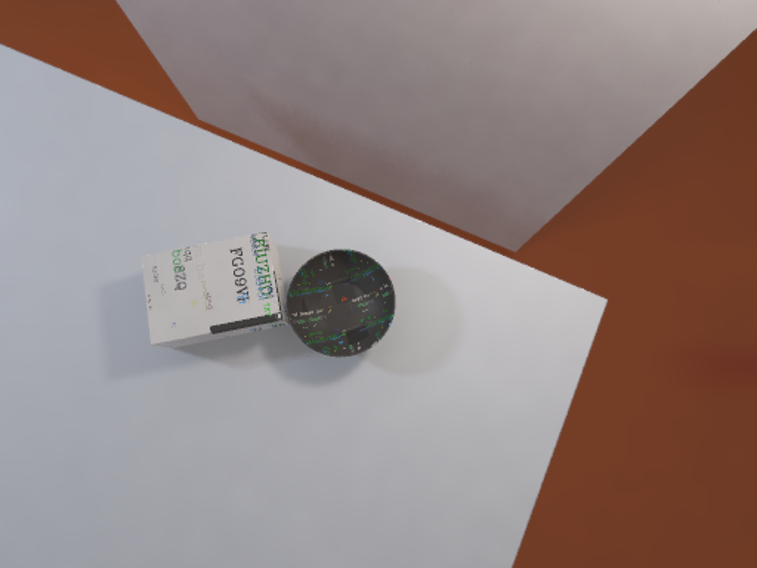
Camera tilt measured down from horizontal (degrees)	79
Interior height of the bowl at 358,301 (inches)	1.5
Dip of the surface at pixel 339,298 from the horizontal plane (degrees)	0
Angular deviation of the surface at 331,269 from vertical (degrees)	45
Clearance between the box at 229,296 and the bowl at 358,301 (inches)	0.2
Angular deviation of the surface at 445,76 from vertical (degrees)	0
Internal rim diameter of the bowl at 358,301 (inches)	4.8
